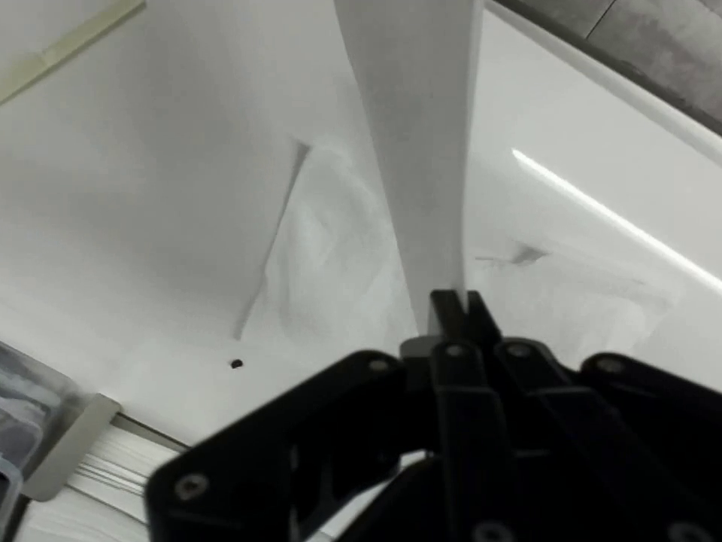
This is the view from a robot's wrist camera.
distance camera the spot at column 83, row 324
Answer in cm.
46.6
Which is more close to camera, the spot at column 499, row 57 or the spot at column 47, row 216?
spot at column 499, row 57
Give an estimate of the distance between the spot at column 83, row 324 and the spot at column 487, row 109. Answer in cm.
36.7
In this photo, does the spot at column 95, row 409 lie less than 20 cm from the point the shot was taken from?
no
whats closer to the camera the spot at column 145, row 226 or the spot at column 313, row 70
spot at column 313, row 70
If you measured straight from the spot at column 499, row 57 to the spot at column 95, row 409 with a ruler, what would you get in cm?
43.2
